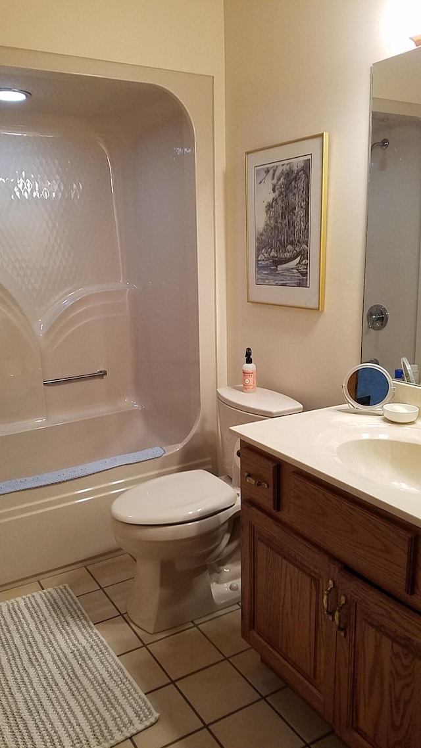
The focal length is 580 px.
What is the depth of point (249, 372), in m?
2.365
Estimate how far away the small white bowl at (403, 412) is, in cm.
172.2
